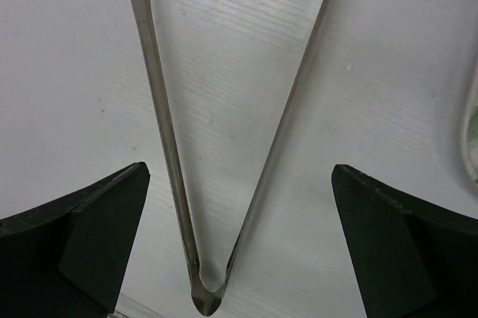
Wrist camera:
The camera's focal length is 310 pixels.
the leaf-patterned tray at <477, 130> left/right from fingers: right by 14.0 cm
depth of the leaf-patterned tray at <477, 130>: 18.1 cm
